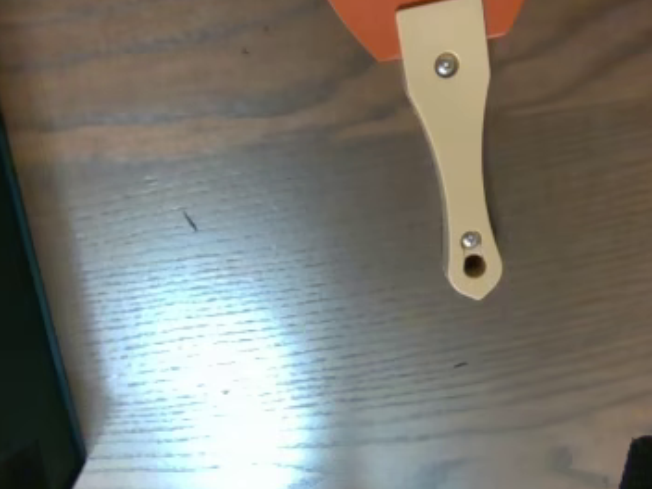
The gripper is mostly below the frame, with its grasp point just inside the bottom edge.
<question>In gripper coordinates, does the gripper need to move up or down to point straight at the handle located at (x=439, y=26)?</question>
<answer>In the gripper's own frame, the vertical direction toward the handle located at (x=439, y=26) is up.</answer>
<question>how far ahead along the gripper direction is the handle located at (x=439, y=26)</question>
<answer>The forward offset of the handle located at (x=439, y=26) from the gripper's fingertips along the tool axis is 17.8 centimetres.</answer>
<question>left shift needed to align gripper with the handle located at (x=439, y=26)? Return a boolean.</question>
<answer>false</answer>
